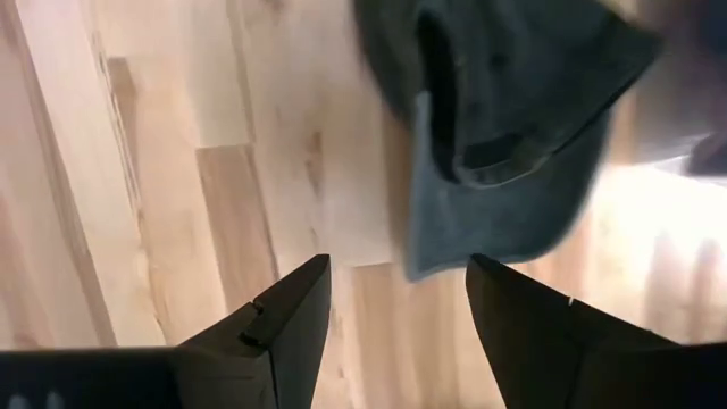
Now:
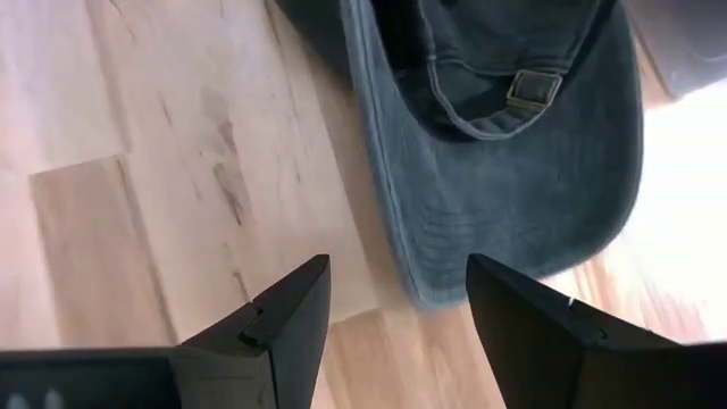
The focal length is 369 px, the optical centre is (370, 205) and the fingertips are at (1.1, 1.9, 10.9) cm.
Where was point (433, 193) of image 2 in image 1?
[439, 219]
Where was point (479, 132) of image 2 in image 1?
[479, 185]
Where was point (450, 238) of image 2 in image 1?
[442, 241]
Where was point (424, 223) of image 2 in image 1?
[428, 236]
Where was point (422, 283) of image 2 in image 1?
[415, 268]
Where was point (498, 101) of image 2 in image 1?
[503, 155]
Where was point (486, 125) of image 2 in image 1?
[487, 177]
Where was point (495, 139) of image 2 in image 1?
[488, 187]
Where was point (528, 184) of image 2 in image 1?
[504, 213]
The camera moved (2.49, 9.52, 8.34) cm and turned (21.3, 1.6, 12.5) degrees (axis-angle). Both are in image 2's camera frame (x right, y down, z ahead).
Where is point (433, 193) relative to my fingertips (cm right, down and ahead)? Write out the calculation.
Same point in image 1: (439, 219)
Lens distortion: small
Without the rotation = (439, 219) rotated by (-21.3, -1.6, -12.5) degrees = (451, 347)
Shift in y = 347 − 193 = 154 px
Pixels from centre = 347 − 205 = 142 px
Depth = (focal length × move down − pixels from centre × move ahead) ÷ shift = (369 × 9.52 − 142 × 8.34) ÷ 154 = (3512.88 − 1184.28) ÷ 154 = 2328.6 ÷ 154 = 15.1 cm
Right of the camera = (x − centre x) × depth ÷ focal length = (433 − 370) × 15.1 ÷ 369 = 2.6 cm
Down from the camera = (y − centre y) × depth ÷ focal length = (193 − 205) × 15.1 ÷ 369 = -0.5 cm
From the fingertips = (right, down, depth) − fingertips = (2.6, -0.5, 15.1) − (1.1, 1.9, 10.9) = (1.5, -2.4, 4.2) cm
Between the fingers? no
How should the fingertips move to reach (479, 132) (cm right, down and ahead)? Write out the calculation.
Same point in image 1: (479, 185)
Lens distortion: small
Without the rotation = (479, 185) rotated by (-21.3, -1.6, -12.5) degrees = (480, 301)
Shift in y = 301 − 132 = 169 px
Pixels from centre = 301 − 205 = 96 px
Depth = (focal length × move down − pixels from centre × move ahead) ÷ shift = (369 × 9.52 − 96 × 8.34) ÷ 169 = (3512.88 − 800.64) ÷ 169 = 2712.24 ÷ 169 = 16.0 cm
Right of the camera = (x − centre x) × depth ÷ focal length = (479 − 370) × 16.0 ÷ 369 = 4.7 cm
Down from the camera = (y − centre y) × depth ÷ focal length = (132 − 205) × 16.0 ÷ 369 = -3.2 cm
From the fingertips = (right, down, depth) − fingertips = (4.7, -3.2, 16.0) − (1.1, 1.9, 10.9) = (3.6, -5.1, 5.1) cm
Between the fingers? no
